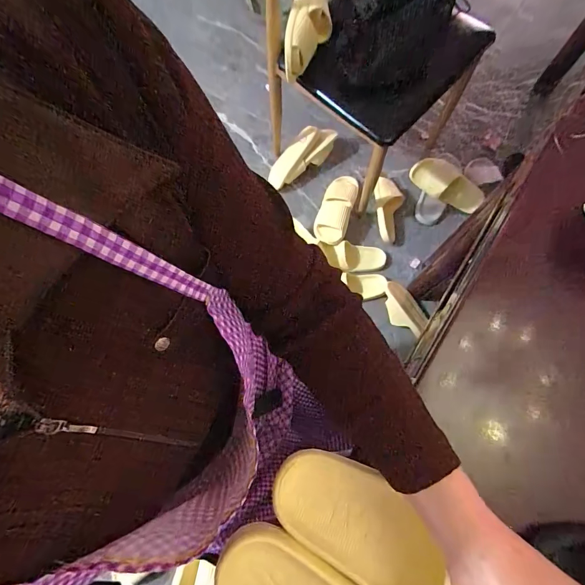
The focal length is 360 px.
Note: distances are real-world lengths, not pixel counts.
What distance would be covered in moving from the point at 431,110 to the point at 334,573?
1.410m

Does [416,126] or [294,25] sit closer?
[294,25]

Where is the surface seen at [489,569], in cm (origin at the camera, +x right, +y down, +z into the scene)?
(11.8, 16.7, 21.4)

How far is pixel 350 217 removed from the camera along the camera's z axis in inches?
49.21

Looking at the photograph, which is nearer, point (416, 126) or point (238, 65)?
point (416, 126)

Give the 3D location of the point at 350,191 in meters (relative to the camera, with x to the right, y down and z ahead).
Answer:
(0.201, -0.354, 1.242)

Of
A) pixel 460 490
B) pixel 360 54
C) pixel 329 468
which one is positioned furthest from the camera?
pixel 360 54

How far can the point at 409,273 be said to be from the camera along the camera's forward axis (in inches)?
47.26

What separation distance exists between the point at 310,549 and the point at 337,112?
911mm

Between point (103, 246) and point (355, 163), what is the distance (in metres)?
1.305

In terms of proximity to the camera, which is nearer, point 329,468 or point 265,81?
point 329,468

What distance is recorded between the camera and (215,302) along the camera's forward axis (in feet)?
0.783

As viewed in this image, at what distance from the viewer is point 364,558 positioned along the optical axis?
305 mm

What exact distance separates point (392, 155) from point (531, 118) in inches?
19.60

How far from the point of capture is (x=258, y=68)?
4.847 ft

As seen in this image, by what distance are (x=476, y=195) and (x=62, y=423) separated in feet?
4.111

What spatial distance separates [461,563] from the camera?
22.7 centimetres

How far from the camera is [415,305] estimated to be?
3.709 ft

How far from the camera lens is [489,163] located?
1281 millimetres

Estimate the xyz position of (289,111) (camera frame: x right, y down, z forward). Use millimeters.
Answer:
(-11, -733, 1446)

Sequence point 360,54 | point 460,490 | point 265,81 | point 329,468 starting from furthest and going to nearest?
point 265,81
point 360,54
point 329,468
point 460,490

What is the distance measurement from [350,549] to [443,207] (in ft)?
3.730

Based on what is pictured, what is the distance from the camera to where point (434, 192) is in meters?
1.197
